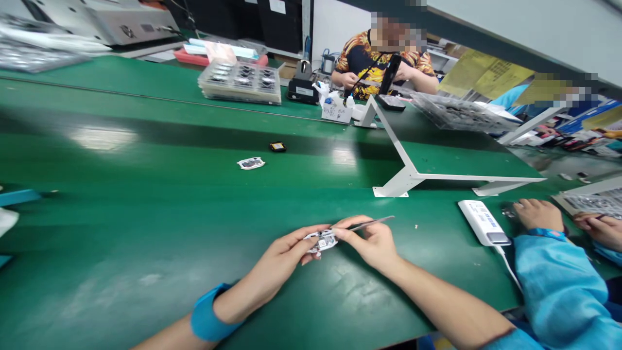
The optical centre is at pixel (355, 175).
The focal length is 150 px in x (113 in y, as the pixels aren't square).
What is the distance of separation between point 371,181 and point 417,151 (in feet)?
0.532

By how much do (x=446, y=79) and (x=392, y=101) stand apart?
0.209 meters

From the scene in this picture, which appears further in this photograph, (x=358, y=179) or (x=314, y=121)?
(x=314, y=121)

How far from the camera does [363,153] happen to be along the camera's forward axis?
0.529 meters

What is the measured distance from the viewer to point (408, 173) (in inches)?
12.27

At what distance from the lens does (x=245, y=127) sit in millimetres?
468

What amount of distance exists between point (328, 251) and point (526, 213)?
21.79 inches

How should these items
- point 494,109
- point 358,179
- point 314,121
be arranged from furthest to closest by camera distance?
1. point 494,109
2. point 314,121
3. point 358,179

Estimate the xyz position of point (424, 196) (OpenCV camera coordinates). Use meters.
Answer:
(0.194, 0.079, 0.436)

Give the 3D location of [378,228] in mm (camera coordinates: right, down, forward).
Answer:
(36, 111, 242)

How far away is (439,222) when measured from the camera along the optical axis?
38.7 cm

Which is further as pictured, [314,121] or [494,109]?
[494,109]

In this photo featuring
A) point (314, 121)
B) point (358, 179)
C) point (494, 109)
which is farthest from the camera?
point (494, 109)

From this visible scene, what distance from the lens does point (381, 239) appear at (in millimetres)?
233

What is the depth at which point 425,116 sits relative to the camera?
528 millimetres

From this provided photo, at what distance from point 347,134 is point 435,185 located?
387 mm

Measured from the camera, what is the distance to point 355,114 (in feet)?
2.086

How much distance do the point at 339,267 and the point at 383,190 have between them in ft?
0.749

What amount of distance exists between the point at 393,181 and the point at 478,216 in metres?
0.259

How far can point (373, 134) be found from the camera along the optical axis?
630 millimetres

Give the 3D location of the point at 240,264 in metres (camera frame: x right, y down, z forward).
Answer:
(-0.179, 0.183, 0.238)

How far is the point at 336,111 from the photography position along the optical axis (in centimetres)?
57.5
